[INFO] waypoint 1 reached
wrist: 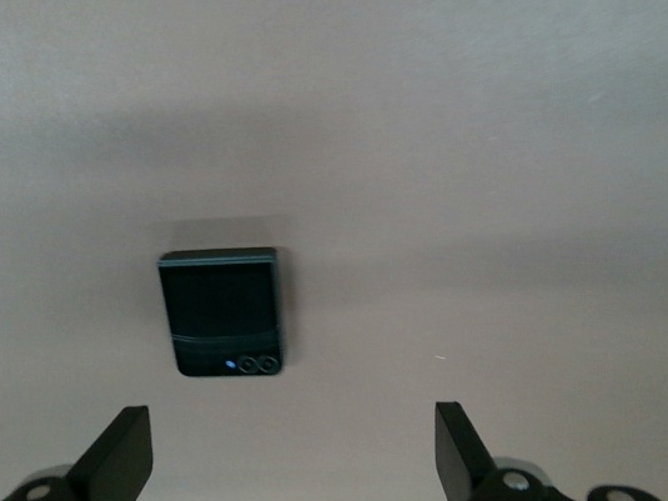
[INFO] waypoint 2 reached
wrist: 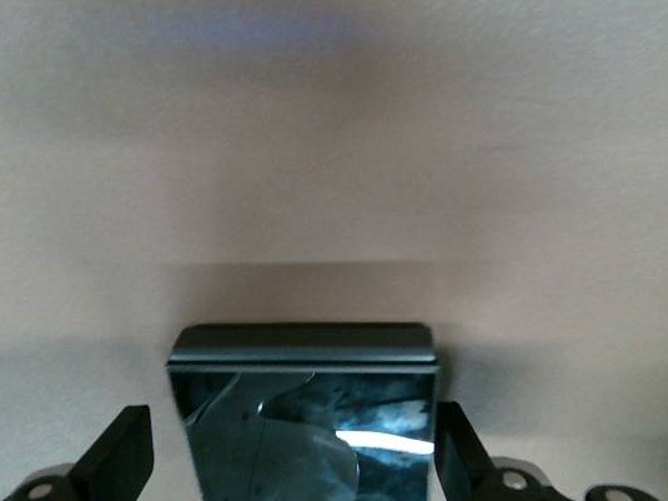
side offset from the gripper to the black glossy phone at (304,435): 0.5 centimeters right.
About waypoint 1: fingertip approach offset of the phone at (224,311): 13.5 centimeters.
